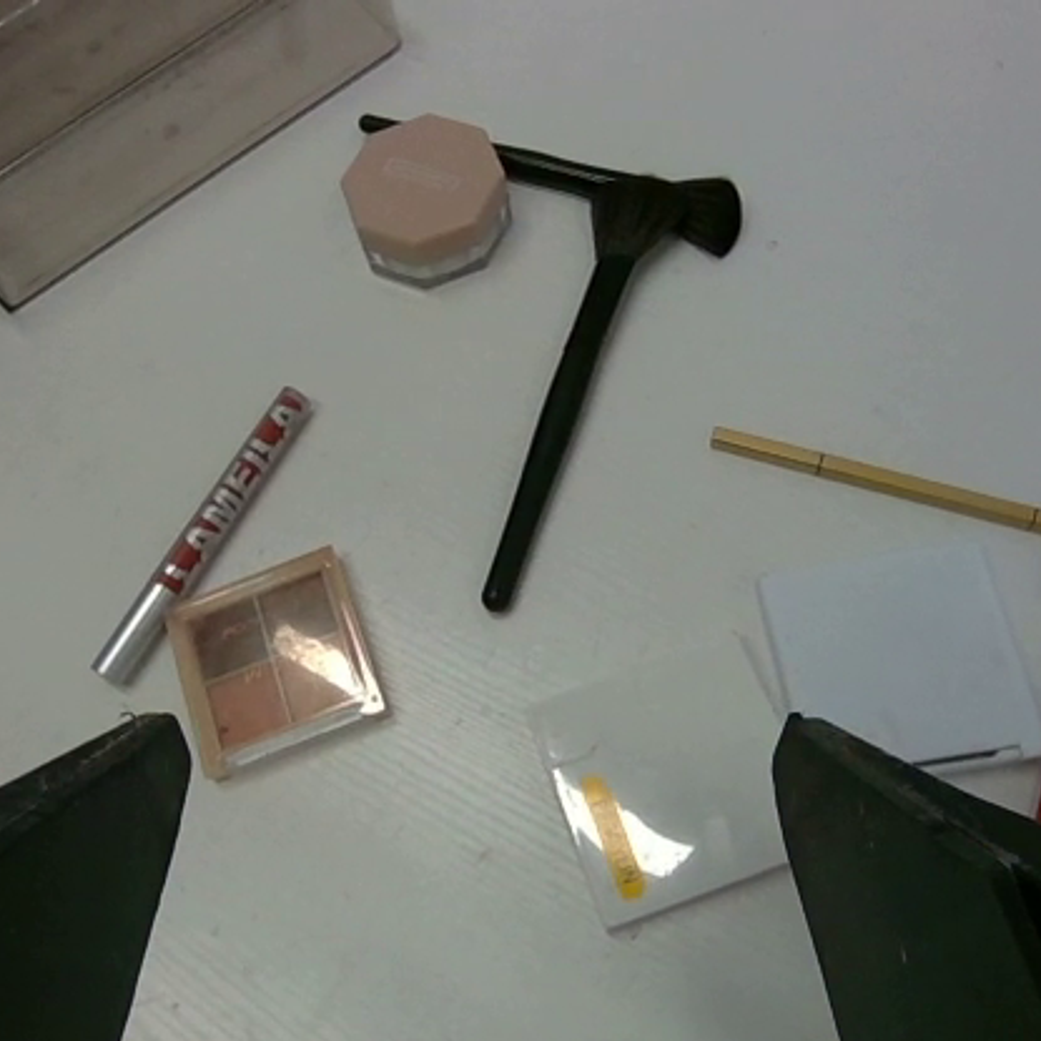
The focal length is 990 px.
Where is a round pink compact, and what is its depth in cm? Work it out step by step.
Location: (425, 196)
Edge pixels: (404, 124), (454, 276)
Size in the image = sqrt((454 - 404)^2 + (276 - 124)^2) = 160 px
Actual size ≈ 6.7 cm
Distance from the camera = focal length * actual size / size in the image = 990 * 6.7 / 160 = 41.5 cm
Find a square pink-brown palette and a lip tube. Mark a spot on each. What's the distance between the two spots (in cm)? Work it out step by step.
Square pink-brown palette: pixel (277, 660), depth ≈ 35.5 cm
Lip tube: pixel (201, 533), depth ≈ 37.2 cm
Gap across the image ≈ 5.7 cm
Depth gap = 37.2 - 35.5 = 1.7 cm
Distance = sqrt(gap across the image^2 + depth gap^2) = sqrt(5.7^2 + 1.7^2) = 5.9 cm
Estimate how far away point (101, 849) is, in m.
0.12
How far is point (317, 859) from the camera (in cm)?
33.3
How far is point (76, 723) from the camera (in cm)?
36.3
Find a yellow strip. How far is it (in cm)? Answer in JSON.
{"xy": [615, 839], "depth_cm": 31.2}
